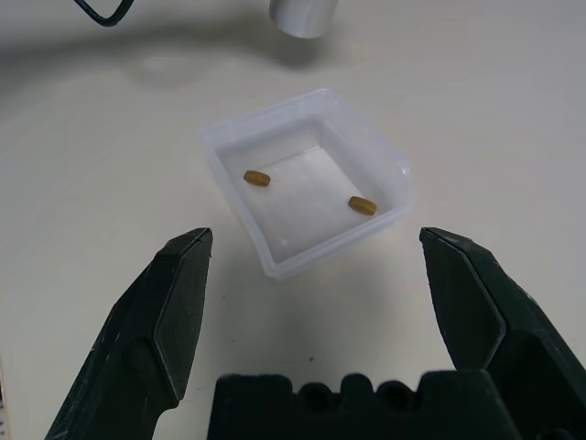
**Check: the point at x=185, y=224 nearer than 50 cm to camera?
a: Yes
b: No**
a

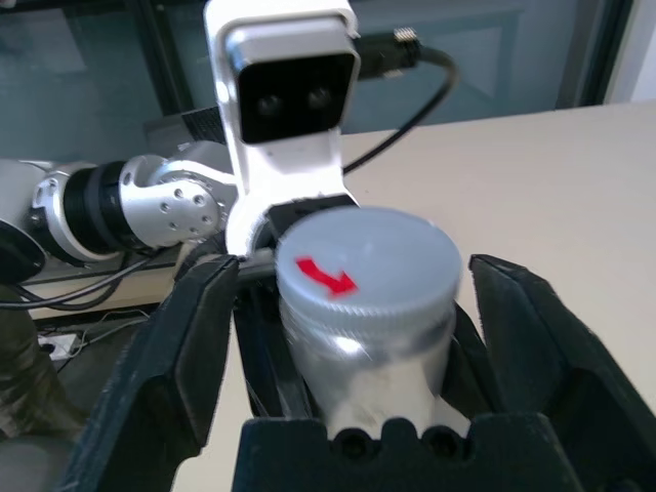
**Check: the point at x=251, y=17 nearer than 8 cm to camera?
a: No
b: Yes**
a

